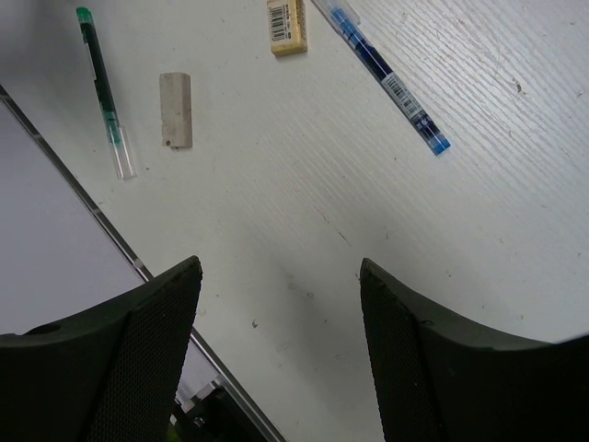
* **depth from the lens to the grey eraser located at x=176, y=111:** 27 cm
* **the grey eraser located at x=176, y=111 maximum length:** 6 cm
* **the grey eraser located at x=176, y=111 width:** 2 cm
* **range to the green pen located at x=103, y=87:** 30 cm
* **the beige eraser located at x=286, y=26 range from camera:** 23 cm
